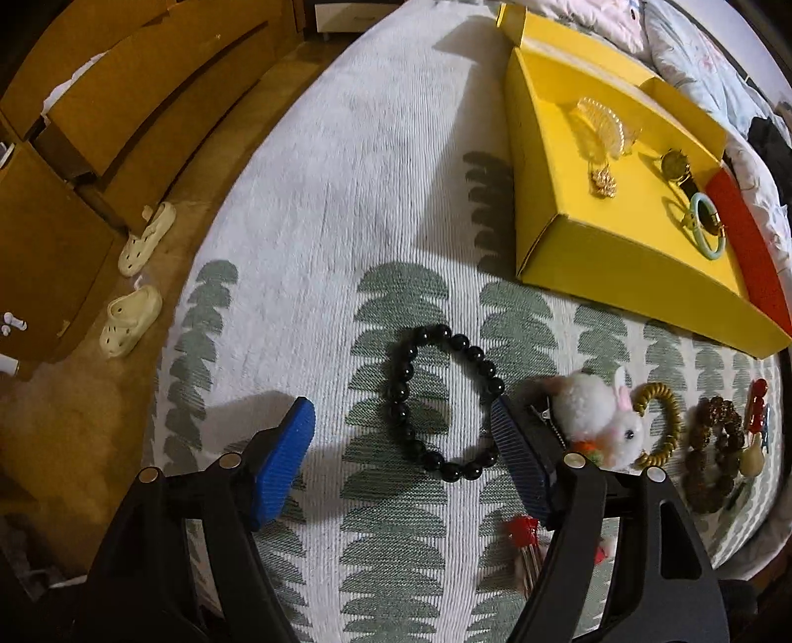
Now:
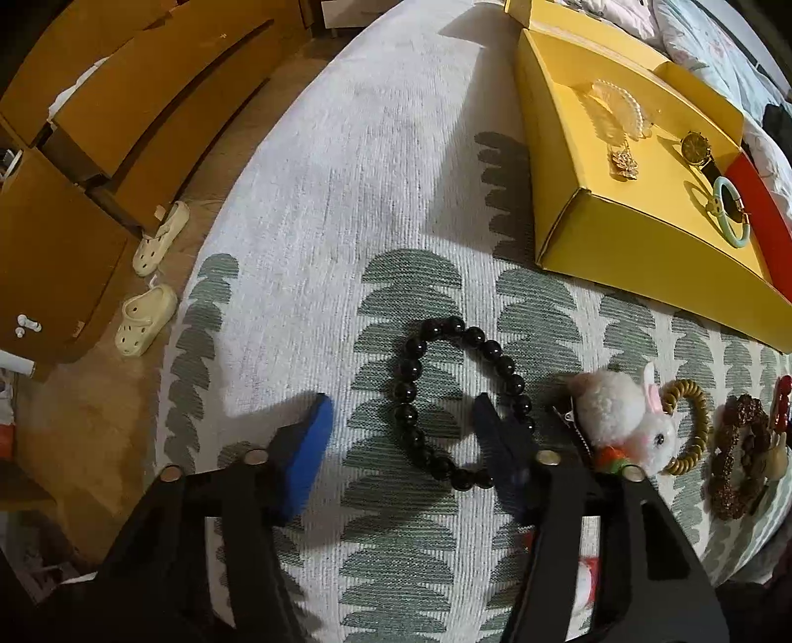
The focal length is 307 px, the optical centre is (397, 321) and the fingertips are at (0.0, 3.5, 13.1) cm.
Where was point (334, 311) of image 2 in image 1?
[332, 317]
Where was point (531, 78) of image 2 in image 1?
[518, 99]
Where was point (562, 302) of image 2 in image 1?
[540, 312]
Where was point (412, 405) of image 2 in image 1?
[404, 404]
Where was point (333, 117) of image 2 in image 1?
[329, 131]
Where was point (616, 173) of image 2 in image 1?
[594, 191]
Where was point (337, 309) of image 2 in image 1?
[335, 316]
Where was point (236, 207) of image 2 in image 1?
[235, 214]
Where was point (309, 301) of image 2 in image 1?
[308, 308]
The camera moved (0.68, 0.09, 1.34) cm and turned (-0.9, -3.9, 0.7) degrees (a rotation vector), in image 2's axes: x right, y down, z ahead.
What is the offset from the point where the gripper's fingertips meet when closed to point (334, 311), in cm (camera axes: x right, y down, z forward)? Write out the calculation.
Same point in image 1: (332, 317)
Lens distortion: small
Without the rotation = (332, 317) rotated by (0.9, 3.9, -0.7) degrees = (353, 313)
Disparity in x = 353 - 334 = 19 px
Pixels from centre = 353 - 397 = -44 px
Depth = (focal length * move right - pixels from centre * move ahead) / disparity = (307 * 0.68 - (-44) * 1.34) / 19 = (208.76 - (-58.96)) / 19 = 267.72 / 19 = 14.1 cm
Right of the camera = (x - centre x) * depth / focal length = (334 - 397) * 14.1 / 307 = -2.9 cm
Down from the camera = (y - centre y) * depth / focal length = (311 - 321) * 14.1 / 307 = -0.5 cm
From the fingertips = (right, down, depth) - fingertips = (-2.9, -0.5, 14.1) - (0.0, 3.5, 13.1) = (-2.9, -4.0, 1.0) cm
Between the fingers? no
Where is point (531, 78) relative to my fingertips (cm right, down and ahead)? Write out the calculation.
Same point in image 1: (518, 99)
Lens distortion: too large to triangulate
Depth ~ 14.5 cm
Right of the camera ~ 9.1 cm
Down from the camera ~ -16.7 cm
From the fingertips = (right, down, depth) - fingertips = (9.1, -16.7, 14.5) - (0.0, 3.5, 13.1) = (9.1, -20.2, 1.4) cm
Between the fingers? no
